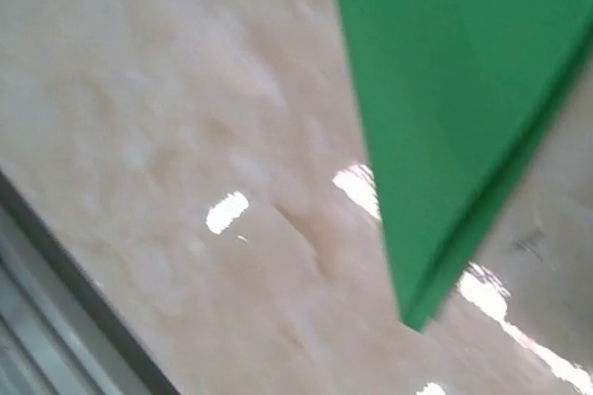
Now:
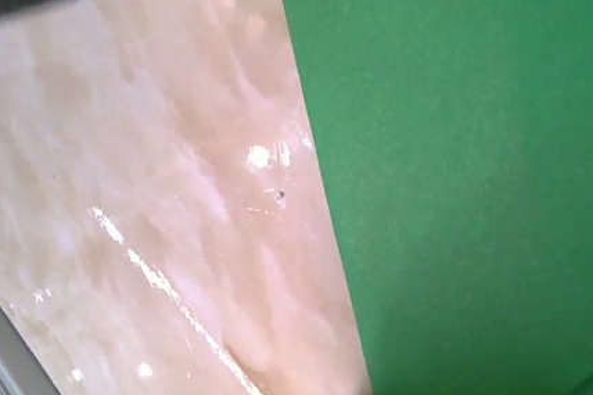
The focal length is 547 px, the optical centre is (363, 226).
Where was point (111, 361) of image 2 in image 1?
[169, 252]
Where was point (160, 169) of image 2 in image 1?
[230, 80]
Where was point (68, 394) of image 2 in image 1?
[120, 300]
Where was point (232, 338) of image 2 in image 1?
[280, 197]
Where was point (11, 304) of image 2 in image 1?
[71, 232]
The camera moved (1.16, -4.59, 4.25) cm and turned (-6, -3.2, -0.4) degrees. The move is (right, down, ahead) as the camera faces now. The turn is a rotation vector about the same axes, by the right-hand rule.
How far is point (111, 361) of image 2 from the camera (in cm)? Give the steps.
Match in image 1: (169, 252)
Lens distortion: small
Without the rotation = (169, 252) rotated by (6, 3.2, 0.4) degrees = (203, 193)
Parallax in y = 193 − 361 = -168 px
Pixels from centre = 193 − 226 = -33 px
Depth = (focal length × move down − pixels from centre × move ahead) / parallax = (547 × (-4.59) − (-33) × 4.25) / (-168) = (-2510.73 − (-140.25)) / (-168) = -2370.48 / (-168) = 14.1 cm
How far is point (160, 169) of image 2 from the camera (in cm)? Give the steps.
Match in image 1: (230, 80)
Lens distortion: small
Without the rotation = (230, 80) rotated by (6, 3.2, 0.4) degrees = (259, 18)
Parallax in y = 18 − 169 = -151 px
Pixels from centre = 18 − 226 = -208 px
Depth = (focal length × move down − pixels from centre × move ahead) / parallax = (547 × (-4.59) − (-208) × 4.25) / (-151) = (-2510.73 − (-884)) / (-151) = -1626.73 / (-151) = 10.8 cm
